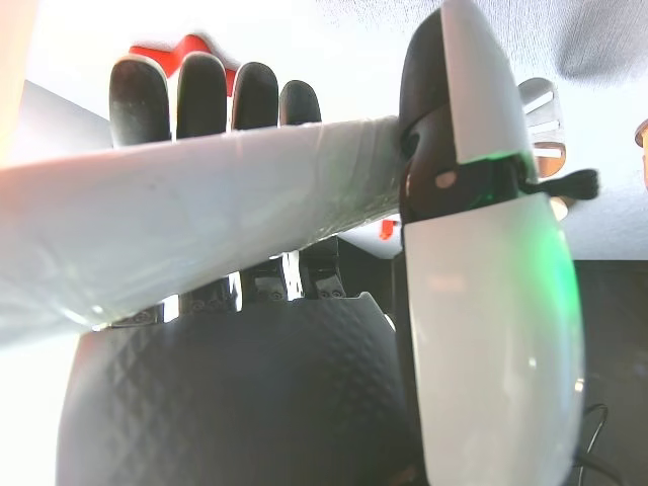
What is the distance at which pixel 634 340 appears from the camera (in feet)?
1.734

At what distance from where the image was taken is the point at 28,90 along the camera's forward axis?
7.59 inches

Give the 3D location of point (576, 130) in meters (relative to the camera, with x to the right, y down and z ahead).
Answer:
(0.159, -0.083, 0.195)

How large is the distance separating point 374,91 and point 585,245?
482mm

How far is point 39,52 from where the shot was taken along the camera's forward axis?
0.166 m

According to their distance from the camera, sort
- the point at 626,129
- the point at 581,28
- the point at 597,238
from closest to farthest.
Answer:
the point at 581,28 → the point at 626,129 → the point at 597,238

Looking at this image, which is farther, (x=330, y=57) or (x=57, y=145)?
(x=57, y=145)

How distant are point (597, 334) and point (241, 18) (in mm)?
714

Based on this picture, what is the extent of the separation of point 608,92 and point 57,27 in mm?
283

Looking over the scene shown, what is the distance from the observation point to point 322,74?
17.2cm

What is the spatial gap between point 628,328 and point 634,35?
2.012ft

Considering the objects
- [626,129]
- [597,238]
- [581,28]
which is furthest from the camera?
[597,238]

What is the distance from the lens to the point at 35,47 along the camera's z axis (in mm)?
162

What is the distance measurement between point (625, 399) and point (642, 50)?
24.99 inches

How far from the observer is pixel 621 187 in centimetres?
26.8

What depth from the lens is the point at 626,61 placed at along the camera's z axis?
137 millimetres

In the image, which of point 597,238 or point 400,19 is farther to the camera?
point 597,238

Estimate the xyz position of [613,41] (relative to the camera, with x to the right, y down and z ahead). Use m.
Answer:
(0.123, -0.095, 0.128)

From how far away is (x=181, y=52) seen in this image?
15.2 cm

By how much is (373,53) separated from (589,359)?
668 mm

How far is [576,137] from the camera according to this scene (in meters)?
0.203

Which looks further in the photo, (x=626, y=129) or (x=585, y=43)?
(x=626, y=129)

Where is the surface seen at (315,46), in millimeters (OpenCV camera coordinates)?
(-5, -103, 152)
